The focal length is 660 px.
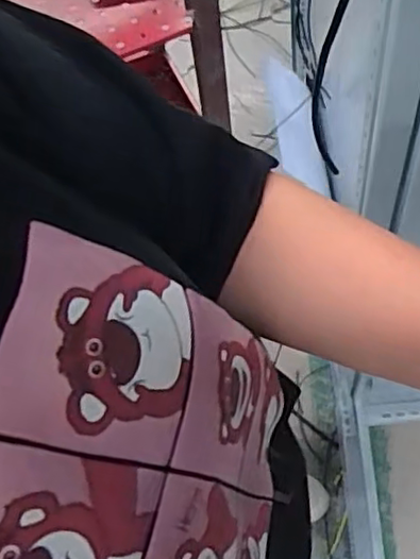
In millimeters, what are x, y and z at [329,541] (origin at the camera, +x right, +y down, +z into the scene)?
(228, 488, 1256)

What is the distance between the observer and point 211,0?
949 mm

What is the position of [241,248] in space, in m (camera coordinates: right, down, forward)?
(0.017, -0.016, 0.336)

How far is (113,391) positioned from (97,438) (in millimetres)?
15

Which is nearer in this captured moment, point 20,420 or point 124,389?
point 20,420

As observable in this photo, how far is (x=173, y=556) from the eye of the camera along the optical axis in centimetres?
23.1

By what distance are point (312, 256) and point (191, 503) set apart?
13.5cm

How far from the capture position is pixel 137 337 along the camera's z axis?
0.23 metres

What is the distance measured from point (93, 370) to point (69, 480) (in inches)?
1.27

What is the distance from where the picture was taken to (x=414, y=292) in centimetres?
29.4

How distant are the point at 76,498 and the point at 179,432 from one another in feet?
0.13

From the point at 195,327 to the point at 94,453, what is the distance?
0.06 meters

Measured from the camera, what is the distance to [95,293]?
0.22 metres

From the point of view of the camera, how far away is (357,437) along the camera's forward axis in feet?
3.79

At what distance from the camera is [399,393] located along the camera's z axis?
4.268ft

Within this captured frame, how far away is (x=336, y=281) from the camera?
0.32 m

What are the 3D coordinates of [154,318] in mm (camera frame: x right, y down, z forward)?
(-18, 13, 234)

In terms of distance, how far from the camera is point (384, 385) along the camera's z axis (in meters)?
1.30

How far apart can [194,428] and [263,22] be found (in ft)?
5.43
